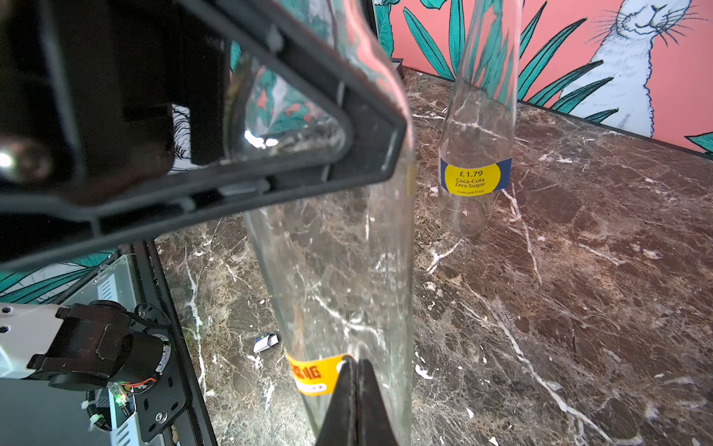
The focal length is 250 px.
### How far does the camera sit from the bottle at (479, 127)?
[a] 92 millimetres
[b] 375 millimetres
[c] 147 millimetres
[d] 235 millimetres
d

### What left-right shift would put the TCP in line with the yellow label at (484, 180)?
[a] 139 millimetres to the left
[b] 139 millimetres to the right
b

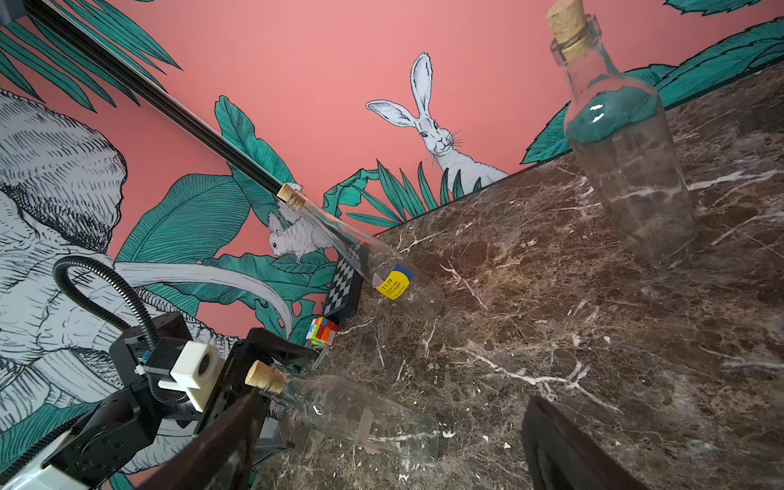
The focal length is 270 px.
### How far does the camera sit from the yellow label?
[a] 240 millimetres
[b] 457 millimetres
b

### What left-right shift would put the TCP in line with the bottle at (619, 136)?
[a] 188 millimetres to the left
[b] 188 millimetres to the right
b

